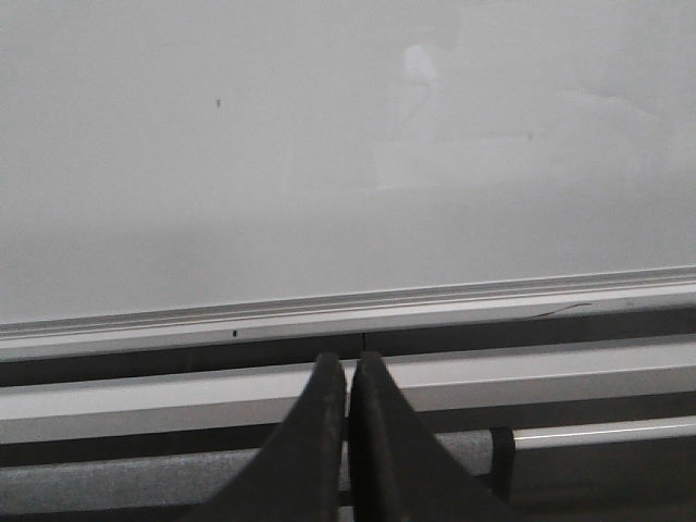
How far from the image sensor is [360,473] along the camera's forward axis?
8.4 centimetres

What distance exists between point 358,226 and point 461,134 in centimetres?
5.1

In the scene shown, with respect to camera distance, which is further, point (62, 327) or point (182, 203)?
point (62, 327)

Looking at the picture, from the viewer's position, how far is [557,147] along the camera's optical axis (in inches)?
7.32

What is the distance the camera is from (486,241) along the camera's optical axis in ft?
0.684

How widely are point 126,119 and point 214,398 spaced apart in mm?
121

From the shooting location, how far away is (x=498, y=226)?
0.671 feet

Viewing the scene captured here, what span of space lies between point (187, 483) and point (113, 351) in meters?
0.100

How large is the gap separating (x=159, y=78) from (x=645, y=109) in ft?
0.518

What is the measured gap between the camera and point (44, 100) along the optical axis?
17.2 cm

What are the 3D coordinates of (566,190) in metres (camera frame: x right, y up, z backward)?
(0.079, 0.018, -0.196)

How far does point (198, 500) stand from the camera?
29.7 centimetres

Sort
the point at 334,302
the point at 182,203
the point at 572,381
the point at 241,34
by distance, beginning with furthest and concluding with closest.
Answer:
the point at 572,381, the point at 334,302, the point at 182,203, the point at 241,34

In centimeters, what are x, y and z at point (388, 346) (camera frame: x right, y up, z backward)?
(1.8, -4.7, -23.7)

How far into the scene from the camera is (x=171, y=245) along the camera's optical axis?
205 mm

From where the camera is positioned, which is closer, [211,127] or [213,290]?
[211,127]

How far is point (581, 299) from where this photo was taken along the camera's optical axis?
22.7cm

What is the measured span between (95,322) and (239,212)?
0.284 ft

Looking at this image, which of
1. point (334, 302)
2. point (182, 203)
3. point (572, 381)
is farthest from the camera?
point (572, 381)

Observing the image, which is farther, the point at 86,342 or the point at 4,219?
the point at 86,342

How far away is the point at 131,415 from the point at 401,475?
7.62 inches

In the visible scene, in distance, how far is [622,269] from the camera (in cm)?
21.9

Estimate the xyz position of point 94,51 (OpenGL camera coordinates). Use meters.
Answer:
(-0.077, 0.057, -0.164)
